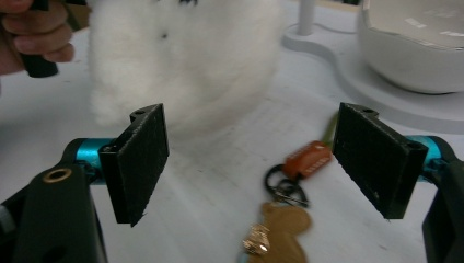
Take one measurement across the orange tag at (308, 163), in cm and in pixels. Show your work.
Actual size ≈ 2.1 cm
Opposite edges: (299, 149), (314, 172)
Size in pixels = √((314 - 299)² + (172 - 149)²) = 27 px
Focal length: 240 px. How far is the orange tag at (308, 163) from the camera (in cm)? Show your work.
Distance = focal length · actual size / size in pixels = 240 · 2.1 / 27 = 18.7 cm
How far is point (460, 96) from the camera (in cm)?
20.3
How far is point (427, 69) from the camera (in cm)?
17.6
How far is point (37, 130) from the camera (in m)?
0.275
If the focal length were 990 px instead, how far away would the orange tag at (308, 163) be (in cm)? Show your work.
Distance = focal length · actual size / size in pixels = 990 · 2.1 / 27 = 77.0 cm
